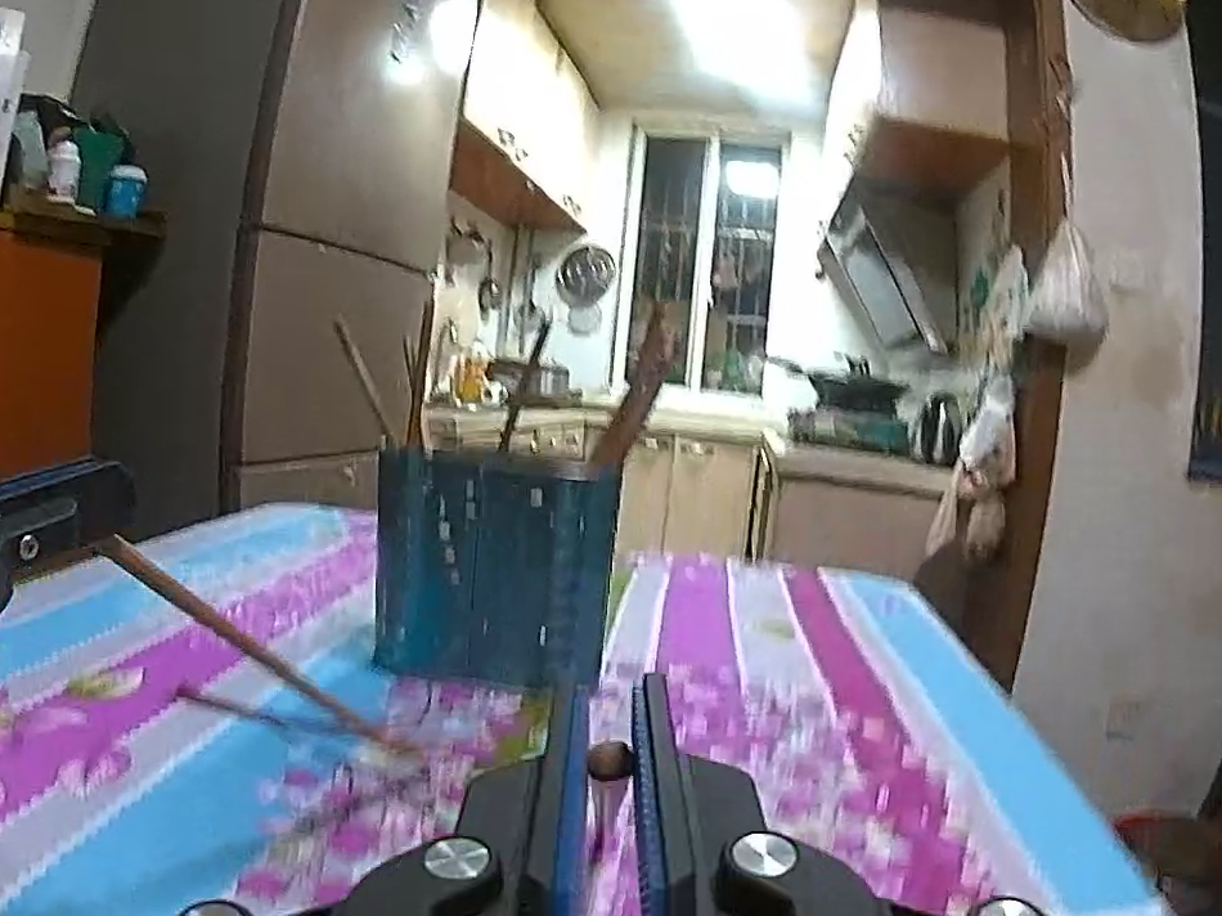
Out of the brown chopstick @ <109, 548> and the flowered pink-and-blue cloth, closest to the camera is the brown chopstick.
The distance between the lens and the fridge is 982 mm.
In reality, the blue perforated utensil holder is 142 mm wide.
